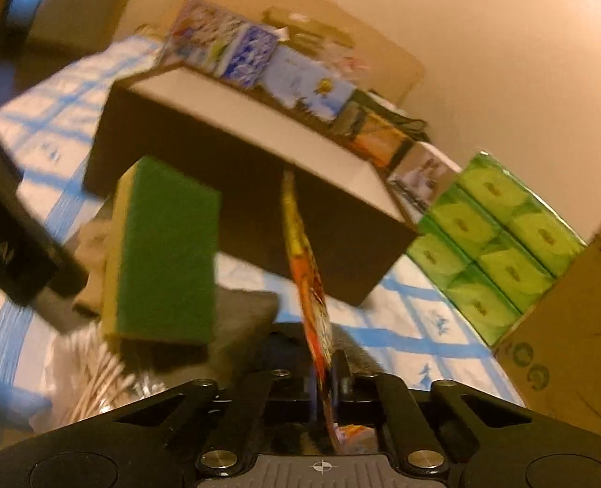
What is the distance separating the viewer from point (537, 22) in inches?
44.10

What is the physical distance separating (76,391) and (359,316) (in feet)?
1.005

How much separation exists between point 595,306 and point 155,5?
6.247 ft

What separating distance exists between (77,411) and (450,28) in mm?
2227

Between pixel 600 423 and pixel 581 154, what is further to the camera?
pixel 581 154

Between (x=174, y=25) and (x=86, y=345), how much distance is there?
0.867m

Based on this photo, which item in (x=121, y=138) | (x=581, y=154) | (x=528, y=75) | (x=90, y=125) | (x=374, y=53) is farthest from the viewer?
(x=374, y=53)

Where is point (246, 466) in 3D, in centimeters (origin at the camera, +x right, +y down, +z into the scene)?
(-1.0, 3.9, 5.3)

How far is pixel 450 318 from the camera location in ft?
1.675

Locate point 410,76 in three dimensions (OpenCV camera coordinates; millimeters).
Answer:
(603, -967, 1775)

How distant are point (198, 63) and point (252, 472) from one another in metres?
0.966

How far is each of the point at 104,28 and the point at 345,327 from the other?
1.845 meters

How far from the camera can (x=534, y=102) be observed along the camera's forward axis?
1095 mm

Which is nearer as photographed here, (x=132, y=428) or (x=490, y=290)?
(x=132, y=428)

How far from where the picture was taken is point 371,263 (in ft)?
1.222

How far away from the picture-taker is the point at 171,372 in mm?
196

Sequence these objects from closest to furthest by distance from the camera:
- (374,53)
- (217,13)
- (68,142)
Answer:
(68,142)
(217,13)
(374,53)

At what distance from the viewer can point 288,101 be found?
900mm

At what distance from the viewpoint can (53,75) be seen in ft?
1.594

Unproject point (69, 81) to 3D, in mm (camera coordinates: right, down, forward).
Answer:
(-422, -303, 489)

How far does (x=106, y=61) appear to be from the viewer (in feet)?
2.212

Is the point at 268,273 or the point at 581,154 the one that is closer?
the point at 268,273

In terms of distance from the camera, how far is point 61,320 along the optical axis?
0.185m
